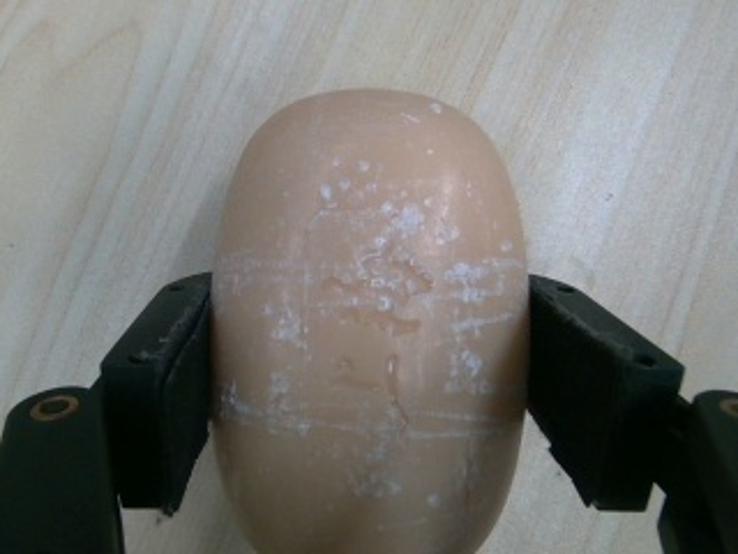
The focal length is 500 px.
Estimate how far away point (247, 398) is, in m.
0.077
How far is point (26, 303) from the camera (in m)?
0.123
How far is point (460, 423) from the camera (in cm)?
7.5
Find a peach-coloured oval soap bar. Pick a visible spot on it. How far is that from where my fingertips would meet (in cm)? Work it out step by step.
Where the fingertips would meet: at (363, 310), depth ≈ 11.4 cm
Peach-coloured oval soap bar: at (370, 273), depth ≈ 7.4 cm
Forward = object depth - fingertip depth = 7.4 - 11.4 = -4.0 cm
Right of the fingertips ≈ -0.2 cm
Down from the fingertips ≈ -0.8 cm
Total distance = sqrt(forward^2 + right^2 + down^2) = sqrt((-4.0)^2 + (-0.2)^2 + (-0.8)^2) = 4.1 cm
